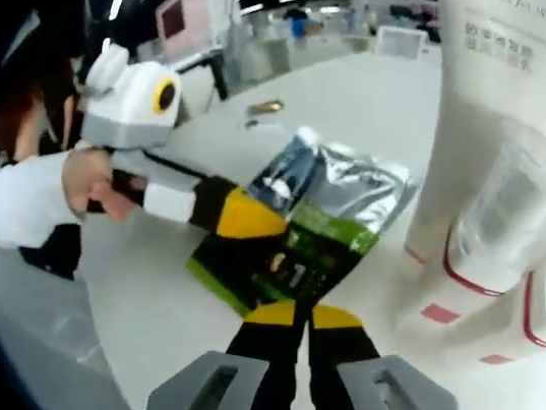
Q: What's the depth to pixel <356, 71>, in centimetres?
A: approx. 48.1 centimetres
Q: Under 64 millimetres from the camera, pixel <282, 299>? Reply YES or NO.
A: NO
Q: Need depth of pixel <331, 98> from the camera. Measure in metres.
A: approx. 0.351 metres
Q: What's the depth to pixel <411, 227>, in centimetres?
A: approx. 9.9 centimetres
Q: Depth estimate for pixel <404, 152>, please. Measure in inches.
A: approx. 8.2 inches
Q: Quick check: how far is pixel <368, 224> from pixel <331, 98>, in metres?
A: approx. 0.304 metres
